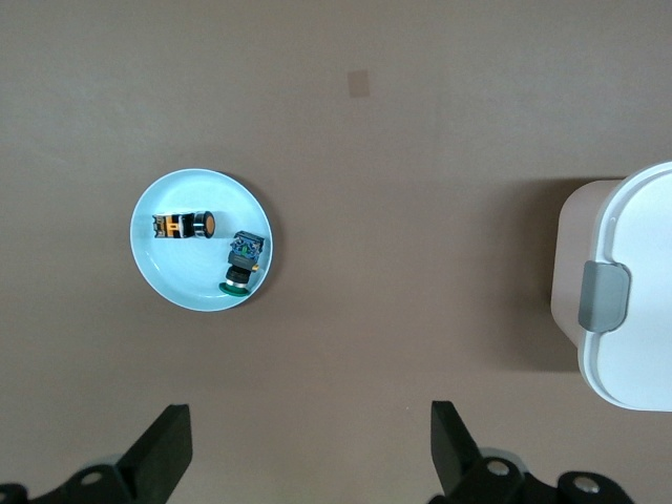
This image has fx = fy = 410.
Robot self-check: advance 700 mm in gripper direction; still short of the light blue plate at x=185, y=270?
no
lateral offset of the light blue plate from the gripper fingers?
left by 196 mm
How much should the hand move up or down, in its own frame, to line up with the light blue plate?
up by 11 mm
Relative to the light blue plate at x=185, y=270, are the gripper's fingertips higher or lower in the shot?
lower
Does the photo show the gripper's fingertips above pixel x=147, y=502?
yes
